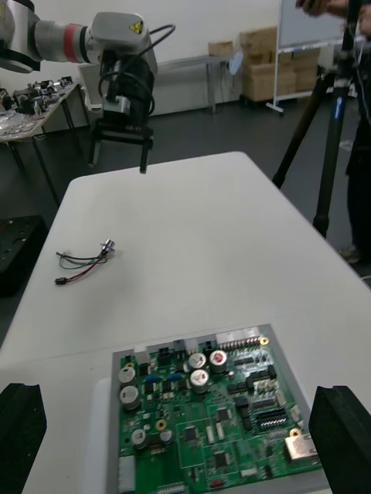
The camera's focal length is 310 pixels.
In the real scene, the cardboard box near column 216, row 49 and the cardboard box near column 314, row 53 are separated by 145.9 centimeters, point to point.
